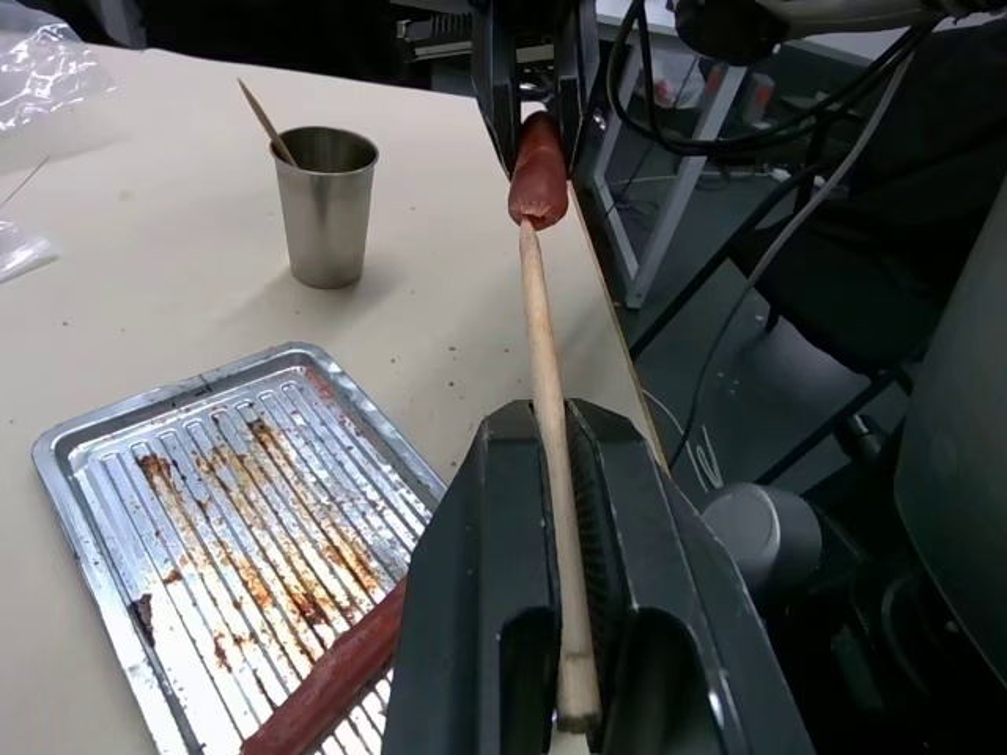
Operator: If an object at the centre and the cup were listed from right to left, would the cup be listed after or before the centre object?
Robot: After
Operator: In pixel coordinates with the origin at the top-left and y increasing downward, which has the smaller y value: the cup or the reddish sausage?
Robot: The cup
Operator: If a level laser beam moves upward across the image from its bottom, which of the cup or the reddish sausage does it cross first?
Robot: The reddish sausage
